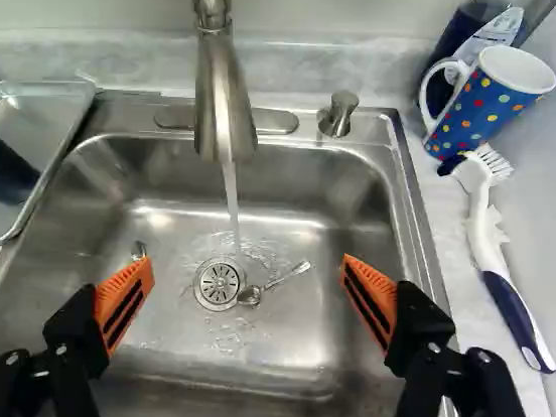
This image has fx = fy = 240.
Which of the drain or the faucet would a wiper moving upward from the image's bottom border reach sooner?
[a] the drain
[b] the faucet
a
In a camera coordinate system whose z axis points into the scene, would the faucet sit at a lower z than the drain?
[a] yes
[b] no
a
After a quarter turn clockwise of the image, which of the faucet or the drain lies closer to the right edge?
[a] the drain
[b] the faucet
b
